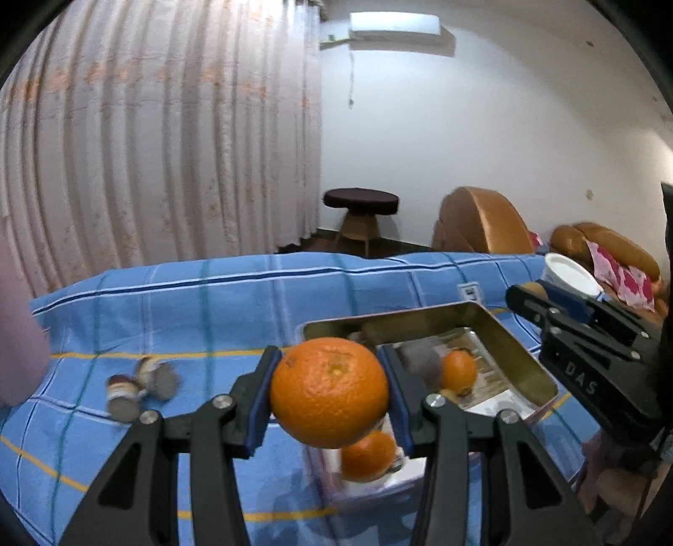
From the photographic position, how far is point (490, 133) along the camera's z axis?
1.683 metres

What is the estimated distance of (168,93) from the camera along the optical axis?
27.96 inches

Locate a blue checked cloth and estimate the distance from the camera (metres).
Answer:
(210, 303), 0.249 metres

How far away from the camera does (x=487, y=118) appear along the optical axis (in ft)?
5.313

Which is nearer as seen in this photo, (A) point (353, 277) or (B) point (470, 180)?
(A) point (353, 277)

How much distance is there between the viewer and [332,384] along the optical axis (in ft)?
0.268

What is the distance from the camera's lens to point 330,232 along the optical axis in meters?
2.544

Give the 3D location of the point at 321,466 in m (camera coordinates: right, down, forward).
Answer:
(-0.005, 0.126, 0.149)

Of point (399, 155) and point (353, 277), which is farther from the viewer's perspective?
point (399, 155)

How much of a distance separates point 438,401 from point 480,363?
20.5 centimetres

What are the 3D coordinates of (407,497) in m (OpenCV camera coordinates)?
(0.052, 0.140, 0.123)

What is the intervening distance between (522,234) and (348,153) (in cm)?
176.4

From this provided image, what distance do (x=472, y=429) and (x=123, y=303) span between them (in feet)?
1.080

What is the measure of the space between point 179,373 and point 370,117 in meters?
2.456

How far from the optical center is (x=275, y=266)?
27.6 cm

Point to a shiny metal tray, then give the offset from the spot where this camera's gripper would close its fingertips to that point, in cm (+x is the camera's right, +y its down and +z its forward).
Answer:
(522, 349), offset (18.3, 2.4, 5.8)

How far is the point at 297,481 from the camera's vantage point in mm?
138

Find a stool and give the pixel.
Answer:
(361, 204)

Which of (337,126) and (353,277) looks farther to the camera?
(337,126)

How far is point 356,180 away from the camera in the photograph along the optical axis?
7.546ft
